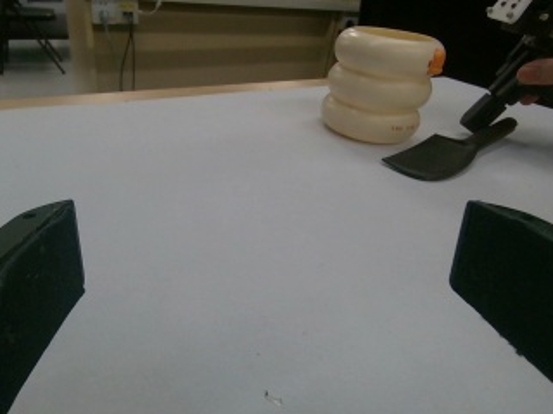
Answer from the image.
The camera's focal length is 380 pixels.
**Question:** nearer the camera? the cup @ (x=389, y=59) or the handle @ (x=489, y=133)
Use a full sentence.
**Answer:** When the cup @ (x=389, y=59) and the handle @ (x=489, y=133) are compared by distance to the camera, the closer is the cup.

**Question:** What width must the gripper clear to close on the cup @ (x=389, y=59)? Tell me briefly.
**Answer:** Edge to edge, the cup @ (x=389, y=59) spans 3.9 inches.

